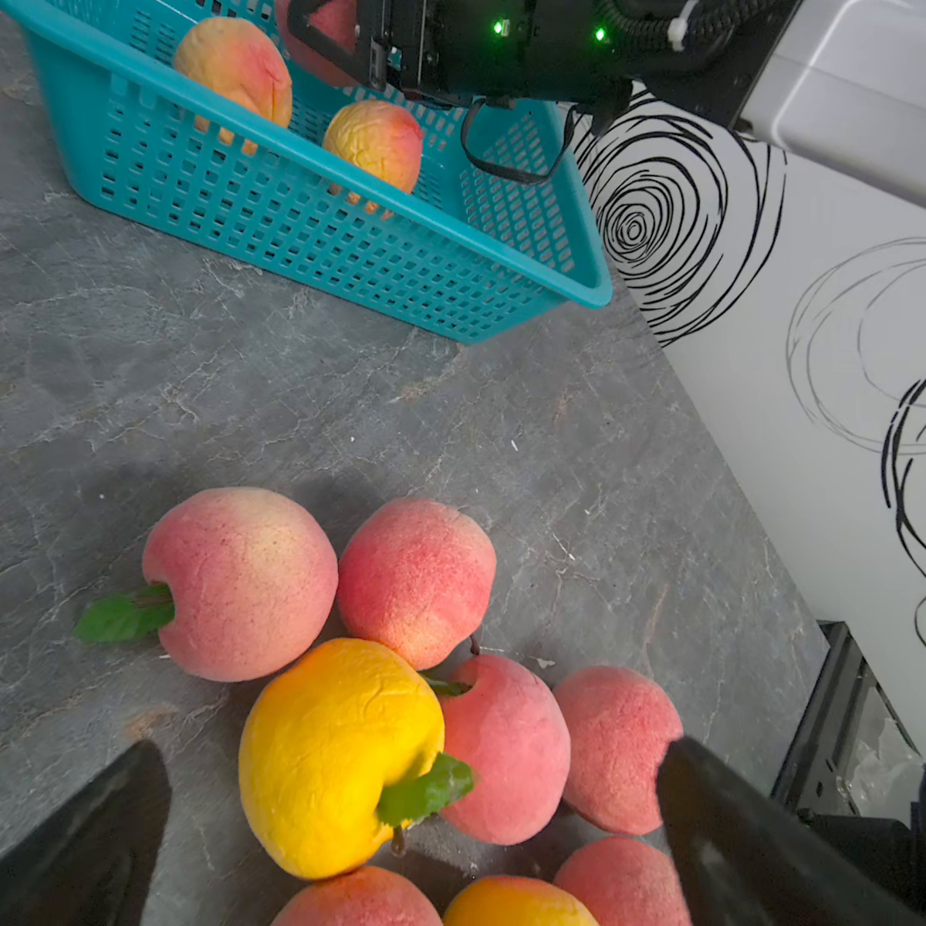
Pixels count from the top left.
Query: Going 3 centimetres along the direction the fingers point: short of the yellow peach still? Answer yes or no.
Result: Yes.
Query: Right or left: which way to slide the gripper toward the yellow peach? Tell me briefly.
Result: With the gripper as reference, the yellow peach sits to the left.
